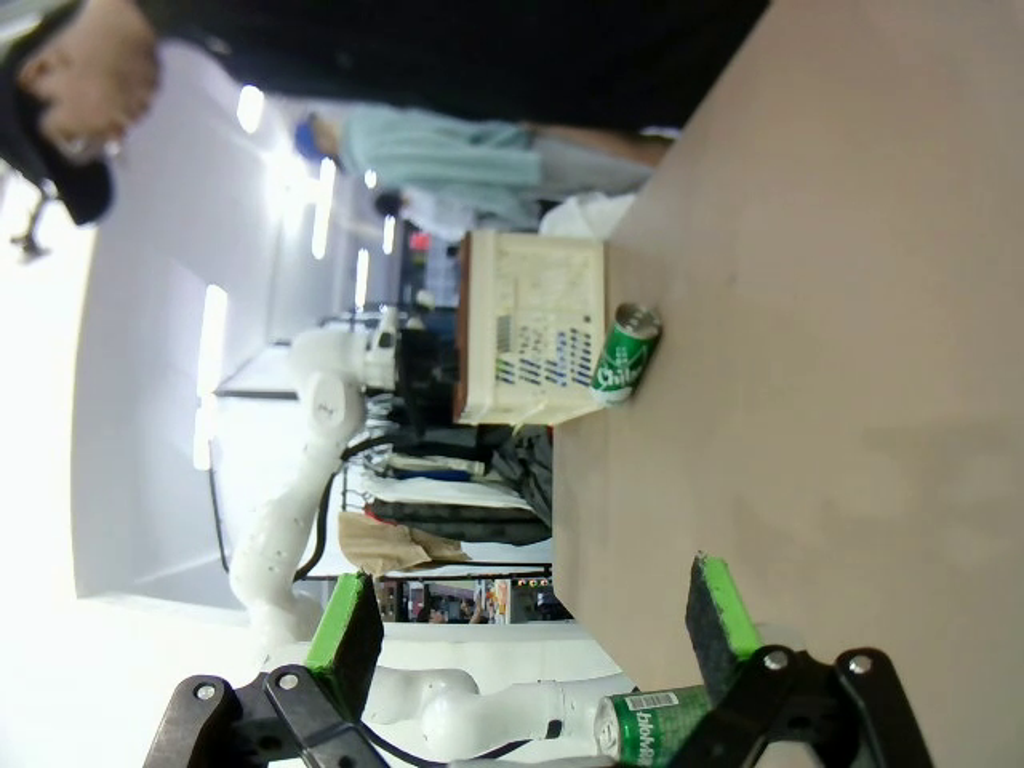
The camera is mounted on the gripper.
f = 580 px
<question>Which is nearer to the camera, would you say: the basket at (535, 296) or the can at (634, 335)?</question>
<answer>The can is closer to the camera.</answer>
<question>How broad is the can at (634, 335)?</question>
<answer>It measures about 5.3 cm.</answer>
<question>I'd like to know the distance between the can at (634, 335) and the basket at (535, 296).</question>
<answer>I'd say 23.7 cm.</answer>
